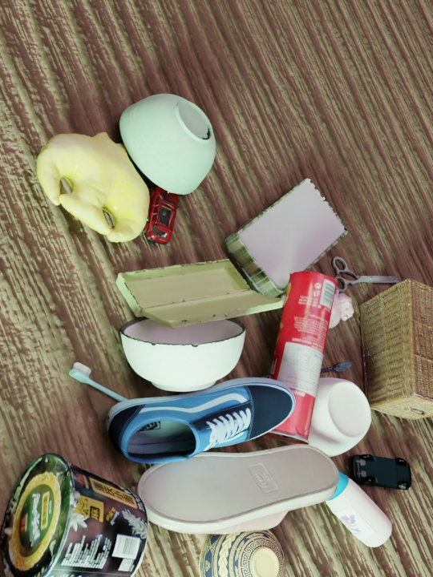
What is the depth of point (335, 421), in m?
1.012
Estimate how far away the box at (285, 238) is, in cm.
112.4
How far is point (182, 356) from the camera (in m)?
0.870
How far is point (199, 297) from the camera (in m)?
0.948
